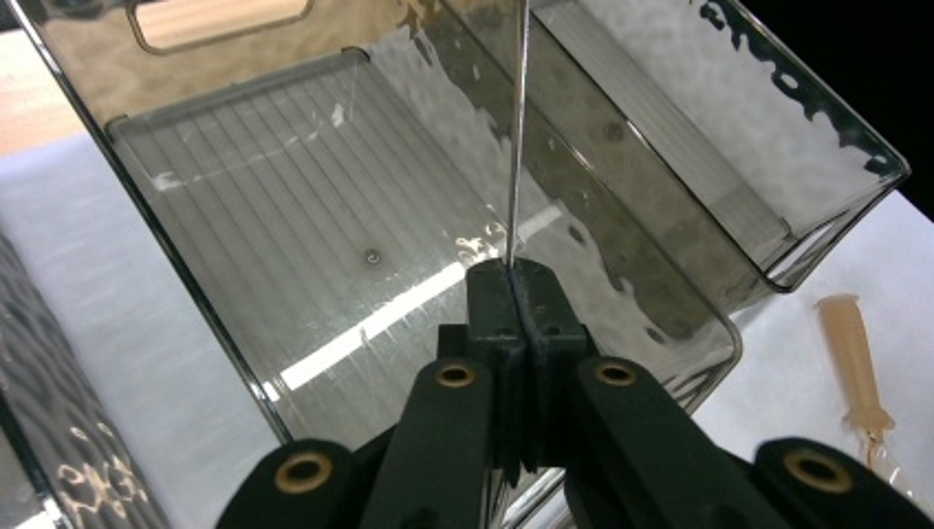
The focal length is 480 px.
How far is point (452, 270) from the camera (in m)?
0.249
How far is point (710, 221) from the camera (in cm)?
21.0
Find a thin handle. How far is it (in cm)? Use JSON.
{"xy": [842, 316], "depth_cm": 29.6}
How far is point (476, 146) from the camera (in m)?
0.266
